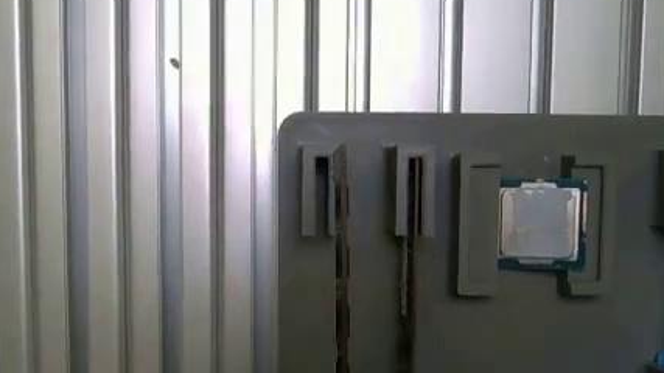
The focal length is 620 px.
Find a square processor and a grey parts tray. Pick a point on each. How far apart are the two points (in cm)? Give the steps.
Square processor: pixel (541, 210), depth ≈ 24.7 cm
Grey parts tray: pixel (532, 358), depth ≈ 26.1 cm
Gap across the image ≈ 6.2 cm
Depth gap = 26.1 - 24.7 = 1.4 cm
Total distance = √(gap across the image² + depth gap²) = √(6.2² + 1.4²) = 6.4 cm
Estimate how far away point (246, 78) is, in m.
0.257
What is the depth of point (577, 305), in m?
0.260
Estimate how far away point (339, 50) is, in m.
0.257
